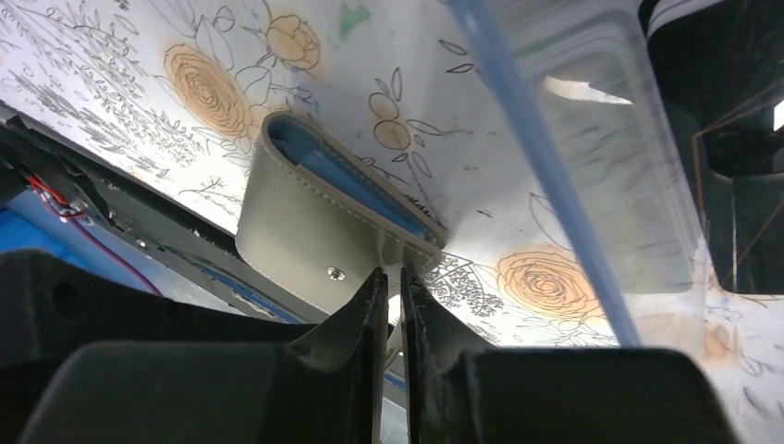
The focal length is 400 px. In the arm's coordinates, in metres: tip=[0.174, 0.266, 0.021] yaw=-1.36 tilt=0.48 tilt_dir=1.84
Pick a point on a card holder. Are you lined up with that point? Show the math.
Card holder: pixel (330, 226)
Where the gripper would land: (397, 270)
Offset right in the picture ≈ -0.025 m
Offset up in the picture ≈ 0.015 m
Picture right, in the arm's axes = (cos(yaw), sin(yaw)) = (cos(-1.36), sin(-1.36)) = (0.209, -0.978)
Picture up, in the arm's axes = (-sin(yaw), cos(yaw)) = (0.978, 0.209)
Move = offset right * picture right + offset up * picture up = -0.025 * (0.209, -0.978) + 0.015 * (0.978, 0.209) = (0.009, 0.028) m
Goal = tip + move = (0.174, 0.266) + (0.009, 0.028) = (0.183, 0.294) m
Distance to move = sqrt(0.009^2 + 0.028^2) = 0.029 m
Lined up (within 0.02 m)? 0.029 >= 0.02, so no
